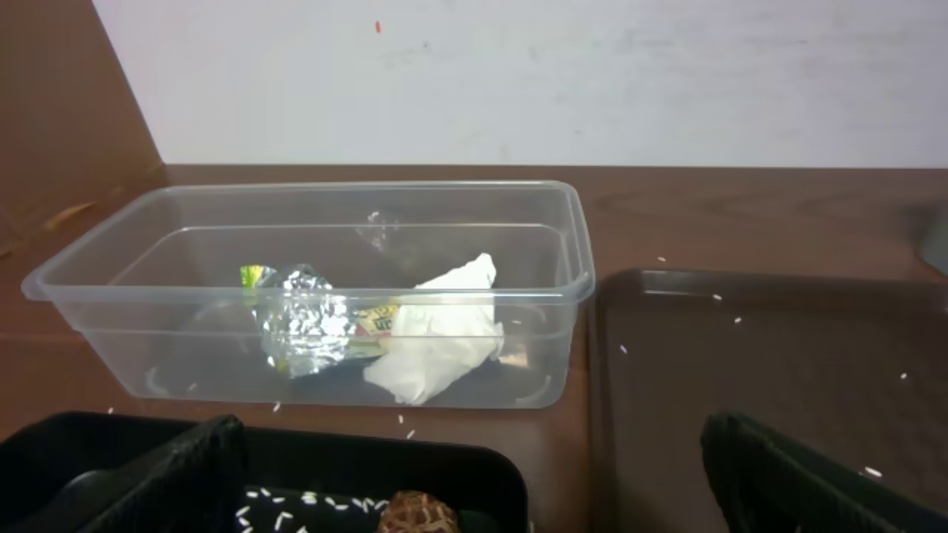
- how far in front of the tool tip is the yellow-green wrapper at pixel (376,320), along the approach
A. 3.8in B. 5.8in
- B. 5.8in
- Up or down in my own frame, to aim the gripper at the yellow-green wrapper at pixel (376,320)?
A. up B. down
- B. down
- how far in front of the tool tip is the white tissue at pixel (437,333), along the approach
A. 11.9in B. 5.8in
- B. 5.8in
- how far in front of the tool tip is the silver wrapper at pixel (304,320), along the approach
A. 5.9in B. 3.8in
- A. 5.9in
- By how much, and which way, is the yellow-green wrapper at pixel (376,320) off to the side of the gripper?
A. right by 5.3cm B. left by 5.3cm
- B. left by 5.3cm
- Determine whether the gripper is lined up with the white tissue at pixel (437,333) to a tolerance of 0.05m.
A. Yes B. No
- B. No
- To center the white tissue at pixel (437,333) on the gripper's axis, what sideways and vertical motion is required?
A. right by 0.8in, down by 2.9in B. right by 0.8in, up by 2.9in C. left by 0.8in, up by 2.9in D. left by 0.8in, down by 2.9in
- D. left by 0.8in, down by 2.9in
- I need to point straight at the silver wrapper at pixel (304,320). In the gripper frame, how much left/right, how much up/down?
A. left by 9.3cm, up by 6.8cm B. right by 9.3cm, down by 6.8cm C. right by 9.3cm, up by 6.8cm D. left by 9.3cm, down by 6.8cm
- D. left by 9.3cm, down by 6.8cm
